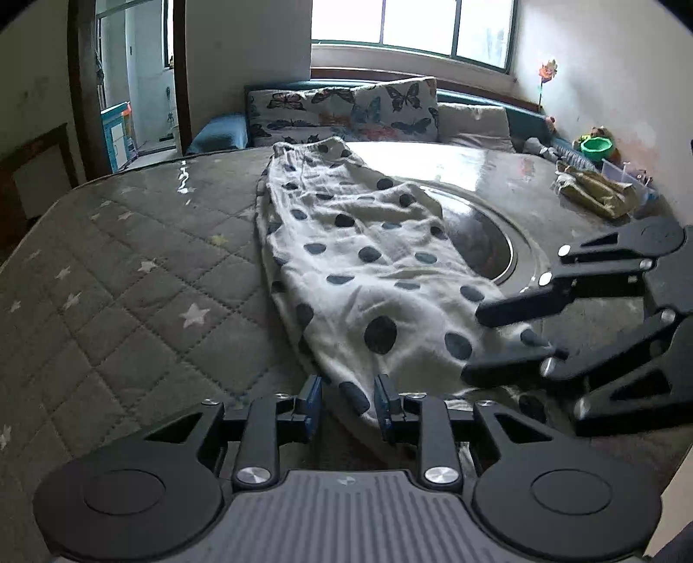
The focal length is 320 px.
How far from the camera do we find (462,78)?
225.8 centimetres

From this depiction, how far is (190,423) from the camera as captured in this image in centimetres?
9.0

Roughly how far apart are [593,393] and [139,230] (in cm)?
43.0

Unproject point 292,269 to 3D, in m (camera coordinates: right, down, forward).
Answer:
(-0.041, -0.027, 0.235)

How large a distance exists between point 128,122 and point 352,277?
3.788 meters

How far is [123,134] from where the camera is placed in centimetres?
238.8

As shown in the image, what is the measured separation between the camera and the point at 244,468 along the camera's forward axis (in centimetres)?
6.4

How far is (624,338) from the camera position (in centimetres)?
9.7

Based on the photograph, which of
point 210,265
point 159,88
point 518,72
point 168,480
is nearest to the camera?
point 168,480

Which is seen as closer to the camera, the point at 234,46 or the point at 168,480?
the point at 168,480

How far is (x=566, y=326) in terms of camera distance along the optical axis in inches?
9.40

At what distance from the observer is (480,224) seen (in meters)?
0.369

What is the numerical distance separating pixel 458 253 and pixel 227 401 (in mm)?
258

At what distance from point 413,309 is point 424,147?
0.546 meters

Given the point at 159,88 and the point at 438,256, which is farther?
the point at 159,88

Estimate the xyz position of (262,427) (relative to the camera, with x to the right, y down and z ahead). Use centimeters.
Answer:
(-2.5, 3.6, 8.8)

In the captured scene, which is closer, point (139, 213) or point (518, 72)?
point (139, 213)

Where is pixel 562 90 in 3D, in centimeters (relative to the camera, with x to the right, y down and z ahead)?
(178.7, -178.5, 177.8)

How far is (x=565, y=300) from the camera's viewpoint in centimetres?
15.1

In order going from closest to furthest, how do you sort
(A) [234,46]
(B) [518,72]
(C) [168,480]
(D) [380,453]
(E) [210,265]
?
(C) [168,480], (D) [380,453], (E) [210,265], (A) [234,46], (B) [518,72]

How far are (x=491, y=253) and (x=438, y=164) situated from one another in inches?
10.93

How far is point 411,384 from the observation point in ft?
0.567

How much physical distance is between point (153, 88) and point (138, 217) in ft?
13.572
